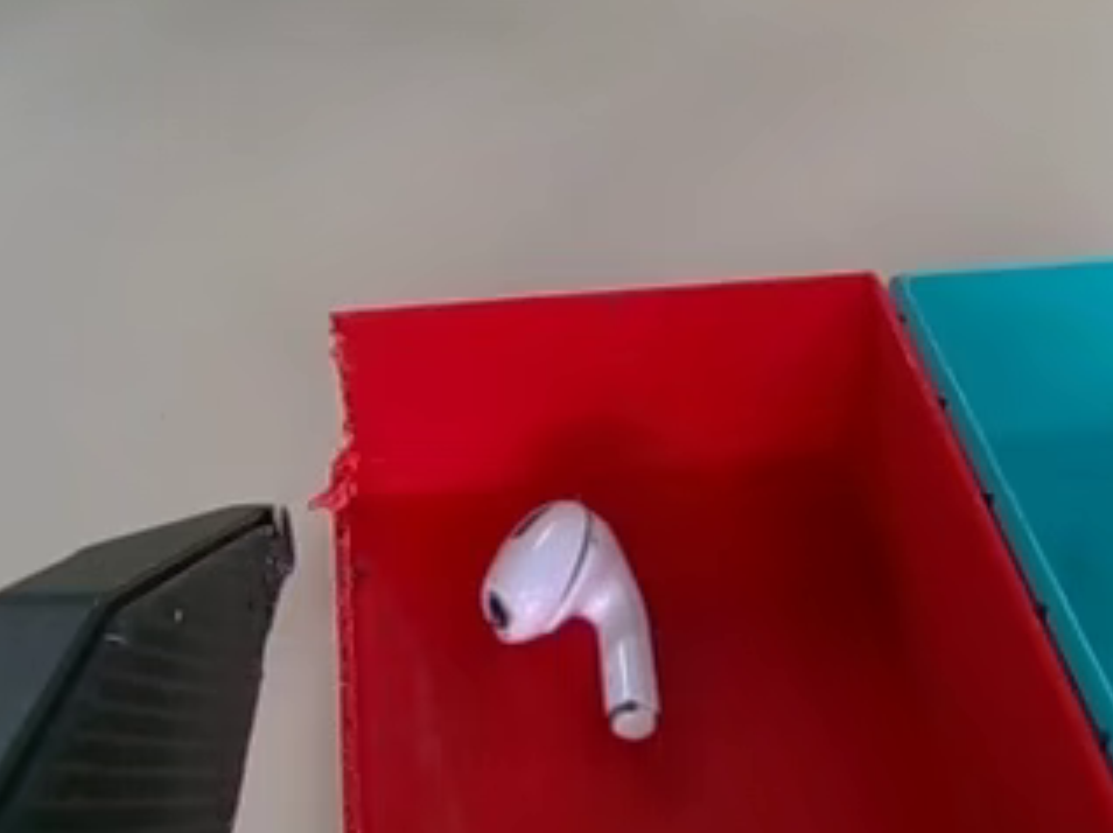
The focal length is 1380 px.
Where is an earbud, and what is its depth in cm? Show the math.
Pixel: (561, 568)
Edges: (505, 541), (654, 663)
Span in the image = √((654 - 505)² + (663 - 541)²) = 193 px
Real span ≈ 2.9 cm
Depth = focal length · real span / span in the image = 1380 · 2.9 / 193 = 20.7 cm
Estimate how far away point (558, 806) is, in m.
0.189
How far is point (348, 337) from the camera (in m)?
0.193
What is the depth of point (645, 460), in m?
0.222
